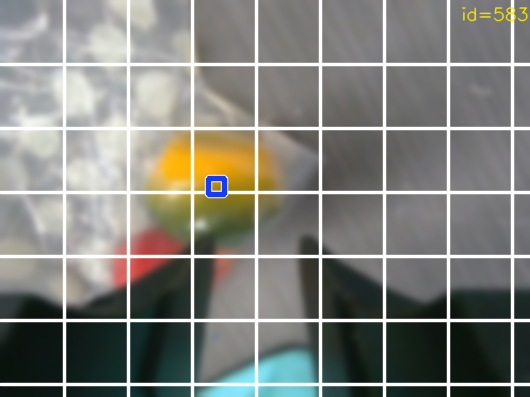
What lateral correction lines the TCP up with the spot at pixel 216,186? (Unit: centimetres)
left by 2
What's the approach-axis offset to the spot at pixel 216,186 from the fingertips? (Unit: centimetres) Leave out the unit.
2
